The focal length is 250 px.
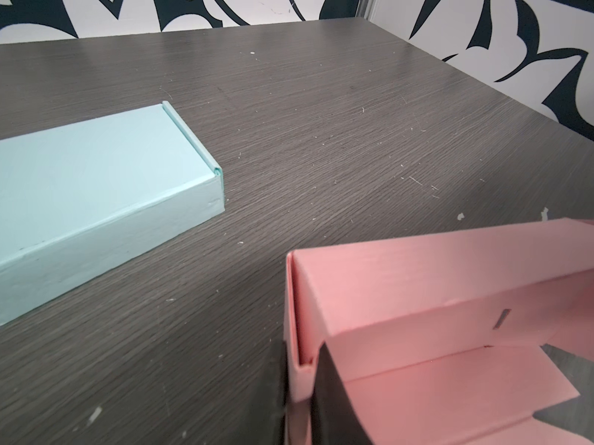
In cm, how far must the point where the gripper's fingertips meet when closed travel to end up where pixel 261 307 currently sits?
8.5

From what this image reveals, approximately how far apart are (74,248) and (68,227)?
1.2cm

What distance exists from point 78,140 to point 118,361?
5.85 inches

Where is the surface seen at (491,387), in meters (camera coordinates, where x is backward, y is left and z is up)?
(-0.161, -0.122, -0.097)

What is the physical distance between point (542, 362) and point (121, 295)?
28.9 cm

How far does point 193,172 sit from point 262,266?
8.4 centimetres

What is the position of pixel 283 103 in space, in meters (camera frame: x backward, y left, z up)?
(-0.332, 0.019, 0.152)

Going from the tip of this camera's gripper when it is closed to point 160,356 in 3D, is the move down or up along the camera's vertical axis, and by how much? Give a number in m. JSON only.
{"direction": "down", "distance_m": 0.028}

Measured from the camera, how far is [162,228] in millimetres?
183

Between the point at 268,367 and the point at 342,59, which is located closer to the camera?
the point at 268,367

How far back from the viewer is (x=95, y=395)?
0.138 m

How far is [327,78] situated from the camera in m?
0.396

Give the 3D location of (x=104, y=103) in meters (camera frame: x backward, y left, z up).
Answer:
(-0.275, 0.217, 0.126)

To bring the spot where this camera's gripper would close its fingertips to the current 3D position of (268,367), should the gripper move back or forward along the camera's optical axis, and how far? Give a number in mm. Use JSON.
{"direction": "back", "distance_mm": 19}

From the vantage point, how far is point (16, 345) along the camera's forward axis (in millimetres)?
144

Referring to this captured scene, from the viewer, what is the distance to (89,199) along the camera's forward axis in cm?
15.6

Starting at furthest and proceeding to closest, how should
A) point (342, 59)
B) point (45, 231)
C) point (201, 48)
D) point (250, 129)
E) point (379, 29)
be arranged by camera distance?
point (379, 29), point (342, 59), point (201, 48), point (250, 129), point (45, 231)

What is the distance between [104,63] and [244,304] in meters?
0.362

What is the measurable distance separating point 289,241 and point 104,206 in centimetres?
12.9

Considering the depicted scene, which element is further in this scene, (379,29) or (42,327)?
(379,29)

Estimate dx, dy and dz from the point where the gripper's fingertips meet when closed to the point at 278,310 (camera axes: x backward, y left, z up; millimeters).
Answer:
(-82, 12, -10)

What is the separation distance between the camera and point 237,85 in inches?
13.39

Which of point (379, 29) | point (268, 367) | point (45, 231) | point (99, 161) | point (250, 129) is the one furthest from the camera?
point (379, 29)

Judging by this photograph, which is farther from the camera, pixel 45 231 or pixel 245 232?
pixel 245 232

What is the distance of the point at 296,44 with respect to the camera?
458 millimetres

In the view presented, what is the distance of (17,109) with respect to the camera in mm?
248

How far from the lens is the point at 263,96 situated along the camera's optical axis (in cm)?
33.4
